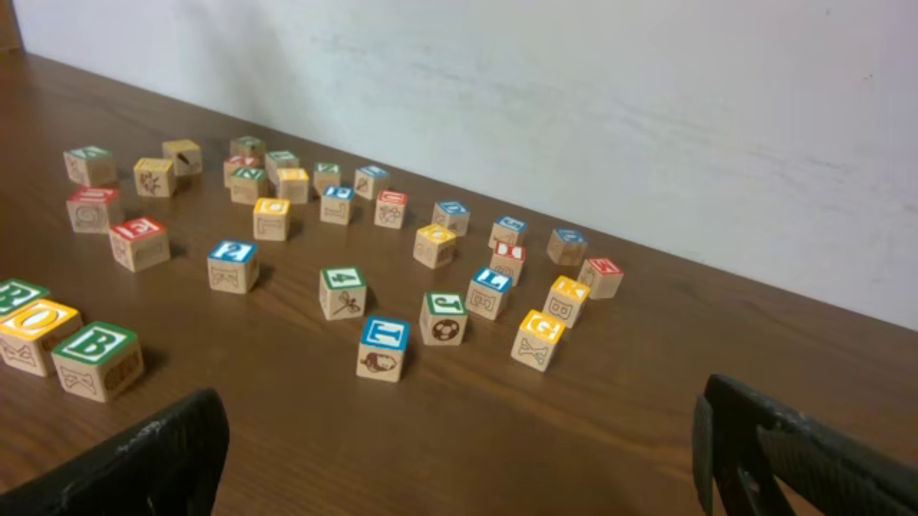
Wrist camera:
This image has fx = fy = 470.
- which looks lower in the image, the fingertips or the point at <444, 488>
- The point at <444, 488> is lower in the image.
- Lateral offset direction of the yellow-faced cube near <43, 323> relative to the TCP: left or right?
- Looks like left.
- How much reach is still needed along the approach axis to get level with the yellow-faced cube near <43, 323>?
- 0.158 meters forward.
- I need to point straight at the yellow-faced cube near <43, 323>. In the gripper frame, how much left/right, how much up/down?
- It's 0.244 meters left and 0.078 meters down.
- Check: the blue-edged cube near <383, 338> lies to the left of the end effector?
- yes
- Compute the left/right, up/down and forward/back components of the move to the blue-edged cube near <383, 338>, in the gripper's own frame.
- Move the gripper 0.049 meters left, 0.111 meters down and 0.191 meters forward.
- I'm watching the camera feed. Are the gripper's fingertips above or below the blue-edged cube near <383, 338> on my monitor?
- The gripper's fingertips appear below the blue-edged cube near <383, 338> in the picture.
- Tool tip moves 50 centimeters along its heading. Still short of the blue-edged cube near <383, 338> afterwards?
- no
